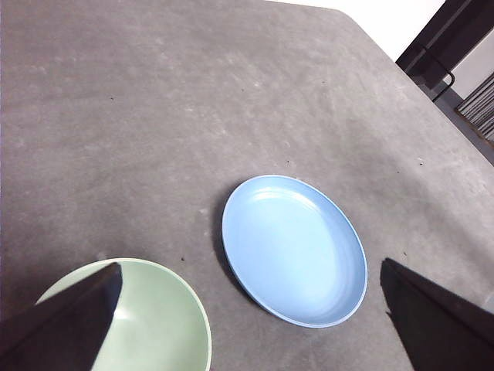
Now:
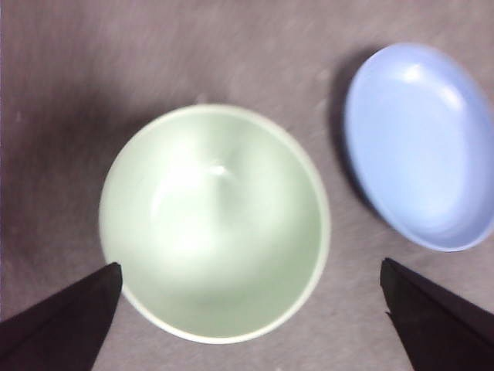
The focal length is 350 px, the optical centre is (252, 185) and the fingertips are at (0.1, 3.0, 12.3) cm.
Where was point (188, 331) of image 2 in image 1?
out of view
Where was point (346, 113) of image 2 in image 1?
[223, 236]
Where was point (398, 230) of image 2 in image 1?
[288, 321]
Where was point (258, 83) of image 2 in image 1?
[149, 230]
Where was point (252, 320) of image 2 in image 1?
out of view
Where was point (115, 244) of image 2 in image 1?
out of view
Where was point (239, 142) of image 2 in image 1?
[135, 282]
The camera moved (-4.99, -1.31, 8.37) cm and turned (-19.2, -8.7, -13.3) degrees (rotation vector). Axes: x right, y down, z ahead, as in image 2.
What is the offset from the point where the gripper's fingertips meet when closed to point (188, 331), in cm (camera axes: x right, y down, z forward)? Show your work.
In image 1: out of view, so can't triangulate
Depth by eye ≈ 18.9 cm
Right of the camera = (x - centre x) * depth / focal length = (188 - 252) * 18.9 / 350 = -3.5 cm
Down from the camera = (y - centre y) * depth / focal length = (331 - 185) * 18.9 / 350 = 7.9 cm
From the fingertips = (right, down, depth) - fingertips = (-3.5, 7.9, 18.9) - (0.1, 3.0, 12.3) = (-3.6, 4.9, 6.6) cm
Between the fingers? no
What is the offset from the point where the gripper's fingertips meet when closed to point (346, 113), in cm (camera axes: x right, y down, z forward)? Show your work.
In image 1: (223, 236)
Lens distortion: small
With the camera's turn undone = (223, 236) rotated by (19.2, 8.7, 13.3) degrees = (279, 116)
Disparity in x = 279 - 346 = -67 px
Pixels from centre = 279 - 252 = 27 px
Depth = (focal length * move right - pixels from centre * move ahead) / disparity = (350 * (-4.99) - 27 * 8.37) / (-67) = (-1746.5 - 225.99) / (-67) = -1972.49 / (-67) = 29.4 cm
Right of the camera = (x - centre x) * depth / focal length = (346 - 252) * 29.4 / 350 = 7.9 cm
Down from the camera = (y - centre y) * depth / focal length = (113 - 185) * 29.4 / 350 = -6.0 cm
From the fingertips = (right, down, depth) - fingertips = (7.9, -6.0, 29.4) - (0.1, 3.0, 12.3) = (7.8, -9.0, 17.1) cm
Between the fingers? no
